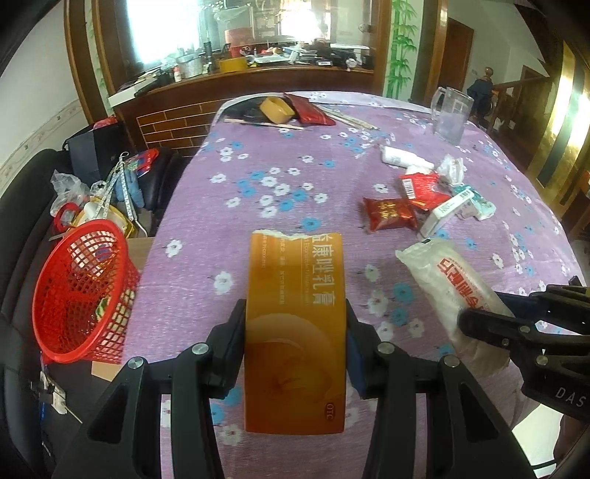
nearer the camera, the spot at pixel column 262, row 373 or the spot at pixel column 244, row 190	the spot at pixel column 262, row 373
the spot at pixel column 144, row 357 or the spot at pixel column 416, row 128 in front	the spot at pixel column 144, row 357
the spot at pixel column 441, row 99 depth (from camera)	42.6 cm
larger camera distance the spot at pixel column 187, row 225 or the spot at pixel column 145, row 327	the spot at pixel column 187, row 225
the spot at pixel column 416, row 128 to the spot at pixel column 144, row 357 dist	71.3 cm
direct distance the spot at pixel column 441, row 99–the spot at pixel column 244, row 190	58.9 cm
